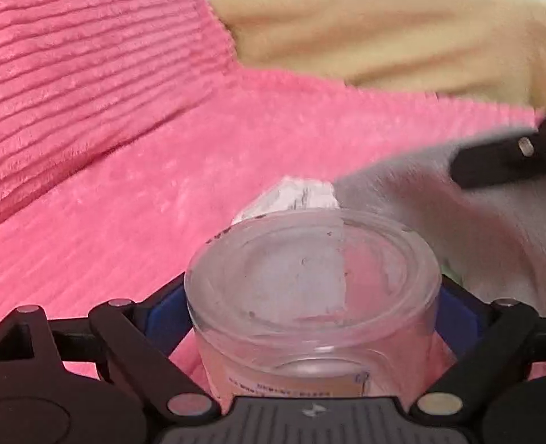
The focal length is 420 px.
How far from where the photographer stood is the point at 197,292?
122 millimetres

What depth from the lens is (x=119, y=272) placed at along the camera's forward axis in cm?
29.9

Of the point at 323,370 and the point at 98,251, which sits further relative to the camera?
the point at 98,251

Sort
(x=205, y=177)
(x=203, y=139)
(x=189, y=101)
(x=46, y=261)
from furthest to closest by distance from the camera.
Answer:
1. (x=189, y=101)
2. (x=203, y=139)
3. (x=205, y=177)
4. (x=46, y=261)

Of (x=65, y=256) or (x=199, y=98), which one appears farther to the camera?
(x=199, y=98)

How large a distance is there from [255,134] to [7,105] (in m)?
0.276

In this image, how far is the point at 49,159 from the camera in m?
0.404

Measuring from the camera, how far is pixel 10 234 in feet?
1.159

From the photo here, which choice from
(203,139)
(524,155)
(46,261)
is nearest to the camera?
(524,155)

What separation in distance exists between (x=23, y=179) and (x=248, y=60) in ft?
1.437

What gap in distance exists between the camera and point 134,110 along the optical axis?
0.505 m

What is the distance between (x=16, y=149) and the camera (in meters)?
0.368

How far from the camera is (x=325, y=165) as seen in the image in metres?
0.399

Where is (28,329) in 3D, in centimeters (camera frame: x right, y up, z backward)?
(-5.7, -2.6, -8.7)

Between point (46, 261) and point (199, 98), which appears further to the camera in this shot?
point (199, 98)

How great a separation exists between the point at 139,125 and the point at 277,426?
1.645 feet

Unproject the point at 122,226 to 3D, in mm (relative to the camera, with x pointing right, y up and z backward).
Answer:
(-128, -5, -350)

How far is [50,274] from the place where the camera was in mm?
304

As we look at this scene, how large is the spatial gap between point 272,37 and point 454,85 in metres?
0.293

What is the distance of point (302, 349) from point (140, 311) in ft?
0.144

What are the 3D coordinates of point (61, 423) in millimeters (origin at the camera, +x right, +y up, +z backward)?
(-34, -32, -56)

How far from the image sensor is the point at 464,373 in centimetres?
6.8

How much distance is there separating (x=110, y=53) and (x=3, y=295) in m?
0.322
